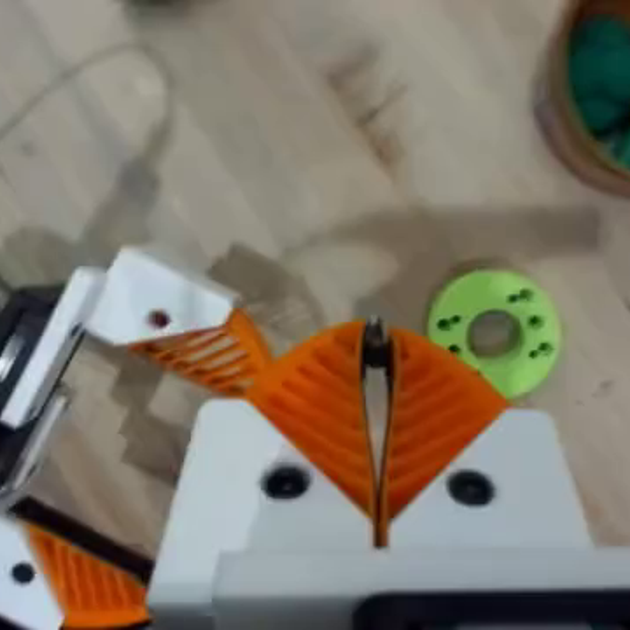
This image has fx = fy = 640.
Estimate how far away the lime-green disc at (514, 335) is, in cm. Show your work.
True span ≈ 8.9 cm
Opposite edges: (448, 285), (553, 365)
Span in the image = √((553 - 448)² + (365 - 285)²) = 132 px
Distance = focal length · true span / span in the image = 640 · 8.9 / 132 = 43.2 cm
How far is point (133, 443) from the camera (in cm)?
47.3
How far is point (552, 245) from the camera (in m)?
0.432
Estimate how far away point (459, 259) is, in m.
0.437
